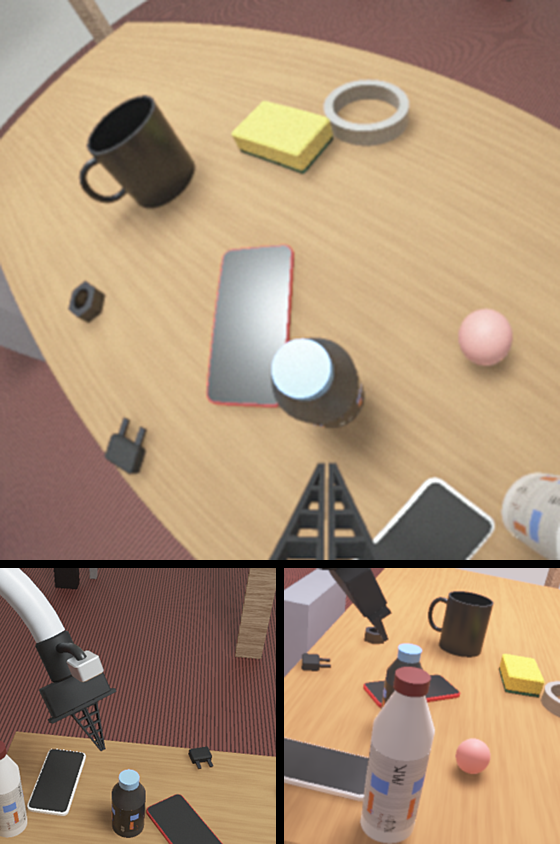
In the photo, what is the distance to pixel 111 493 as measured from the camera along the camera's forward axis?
1123 millimetres

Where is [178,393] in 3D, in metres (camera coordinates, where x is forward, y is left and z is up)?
(0.318, 0.094, -0.101)

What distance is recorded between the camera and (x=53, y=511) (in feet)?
3.77

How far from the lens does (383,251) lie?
1.056 ft

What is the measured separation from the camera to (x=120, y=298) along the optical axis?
38.2 centimetres

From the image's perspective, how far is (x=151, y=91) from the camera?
0.56m

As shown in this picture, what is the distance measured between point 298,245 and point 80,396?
0.28 m

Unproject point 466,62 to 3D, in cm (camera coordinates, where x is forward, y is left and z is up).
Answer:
(157.2, -94.5, 119.6)

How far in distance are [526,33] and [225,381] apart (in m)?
2.64

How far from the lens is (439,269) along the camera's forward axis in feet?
0.98

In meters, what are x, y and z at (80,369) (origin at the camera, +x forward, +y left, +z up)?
(0.361, 0.222, -0.093)

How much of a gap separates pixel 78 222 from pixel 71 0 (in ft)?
3.38

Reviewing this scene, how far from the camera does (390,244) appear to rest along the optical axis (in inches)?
12.71

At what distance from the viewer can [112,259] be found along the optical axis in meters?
0.41

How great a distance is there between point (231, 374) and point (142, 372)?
3.90 inches

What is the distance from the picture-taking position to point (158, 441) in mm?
304

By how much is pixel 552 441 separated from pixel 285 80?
522mm

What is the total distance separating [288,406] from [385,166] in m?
0.27

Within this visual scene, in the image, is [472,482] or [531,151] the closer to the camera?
[472,482]
